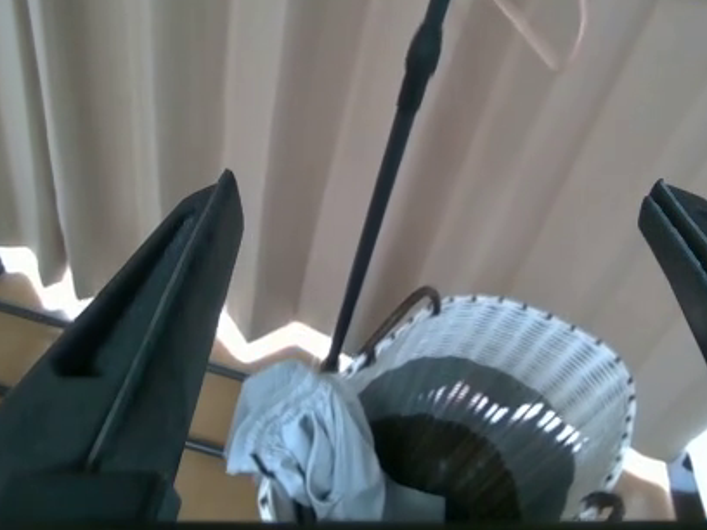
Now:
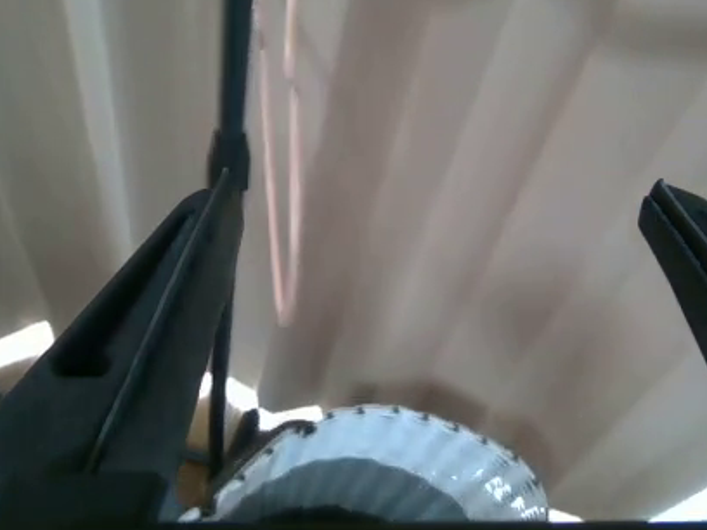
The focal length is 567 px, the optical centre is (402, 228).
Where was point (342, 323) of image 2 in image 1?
[430, 252]
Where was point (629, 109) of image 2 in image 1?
[689, 32]
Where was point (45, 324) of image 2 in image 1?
hidden
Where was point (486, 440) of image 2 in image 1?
[573, 328]
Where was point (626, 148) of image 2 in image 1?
[685, 66]
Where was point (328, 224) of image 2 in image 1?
[434, 149]
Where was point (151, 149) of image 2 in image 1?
[293, 85]
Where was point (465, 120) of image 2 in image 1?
[560, 45]
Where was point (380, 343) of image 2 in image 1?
[462, 272]
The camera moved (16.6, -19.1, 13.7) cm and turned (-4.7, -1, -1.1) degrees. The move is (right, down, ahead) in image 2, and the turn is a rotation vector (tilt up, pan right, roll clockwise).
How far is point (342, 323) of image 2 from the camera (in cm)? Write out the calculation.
In image 1: (430, 252)
Lens distortion: small
With the camera's turn undone = (430, 252) rotated by (4.7, 1, 1.1) degrees = (440, 206)
Parallax in y = 206 − 323 = -117 px
Pixels from centre = 206 − 228 = -22 px
Depth = (focal length × move down − pixels from centre × move ahead) ÷ parallax = (567 × (-19.1) − (-22) × 13.7) ÷ (-117) = (-10829.7 − (-301.4)) ÷ (-117) = -10528.3 ÷ (-117) = 90.0 cm
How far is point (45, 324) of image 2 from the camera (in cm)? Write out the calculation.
In image 1: hidden, so can't triangulate
Depth by eye ≈ 102.1 cm
